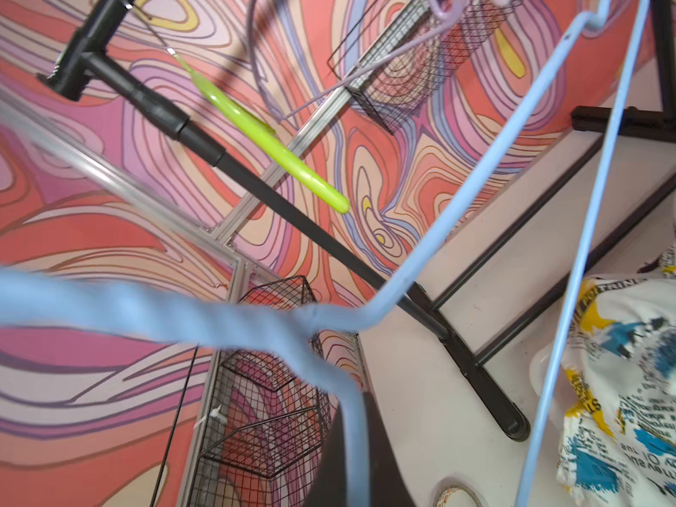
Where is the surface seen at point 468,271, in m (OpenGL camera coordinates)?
(0.300, -0.039, -0.631)

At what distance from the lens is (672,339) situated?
8.14 inches

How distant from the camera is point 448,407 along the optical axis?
53.7 cm

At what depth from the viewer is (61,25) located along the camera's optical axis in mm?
478

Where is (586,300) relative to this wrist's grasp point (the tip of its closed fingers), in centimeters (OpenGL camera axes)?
(24.6, 0.5, -17.6)

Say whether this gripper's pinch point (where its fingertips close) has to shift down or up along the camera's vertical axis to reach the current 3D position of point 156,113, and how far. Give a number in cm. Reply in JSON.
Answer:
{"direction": "up", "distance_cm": 18.1}

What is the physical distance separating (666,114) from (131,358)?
93.3 cm

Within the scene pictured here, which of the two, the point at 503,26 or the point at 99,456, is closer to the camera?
the point at 99,456

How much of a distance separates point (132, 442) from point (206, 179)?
45.5 cm

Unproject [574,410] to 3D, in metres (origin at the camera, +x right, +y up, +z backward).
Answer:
(0.268, -0.166, -0.305)

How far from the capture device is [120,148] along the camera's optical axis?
576 millimetres

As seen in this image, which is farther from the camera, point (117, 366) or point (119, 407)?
point (117, 366)

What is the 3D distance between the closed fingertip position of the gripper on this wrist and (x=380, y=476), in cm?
3.3

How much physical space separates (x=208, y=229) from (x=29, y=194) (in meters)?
0.272

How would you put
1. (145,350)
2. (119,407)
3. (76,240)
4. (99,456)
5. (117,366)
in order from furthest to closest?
1. (76,240)
2. (145,350)
3. (117,366)
4. (119,407)
5. (99,456)

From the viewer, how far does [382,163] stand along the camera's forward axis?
67.0 cm

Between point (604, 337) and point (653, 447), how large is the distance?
94mm

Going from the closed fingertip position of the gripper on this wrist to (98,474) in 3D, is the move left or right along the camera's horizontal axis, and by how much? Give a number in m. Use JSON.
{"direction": "left", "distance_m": 0.252}

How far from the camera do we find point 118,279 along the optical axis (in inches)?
18.32

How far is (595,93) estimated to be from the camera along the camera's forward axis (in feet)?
2.112

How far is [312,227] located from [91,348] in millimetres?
313

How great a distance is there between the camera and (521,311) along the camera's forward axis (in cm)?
52.5

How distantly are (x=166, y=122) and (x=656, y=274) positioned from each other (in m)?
0.501

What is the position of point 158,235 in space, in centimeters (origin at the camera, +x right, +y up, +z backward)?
(-35.8, 3.3, -59.1)

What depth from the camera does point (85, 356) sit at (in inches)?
14.51

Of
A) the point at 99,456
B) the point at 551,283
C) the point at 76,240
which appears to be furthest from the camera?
the point at 551,283
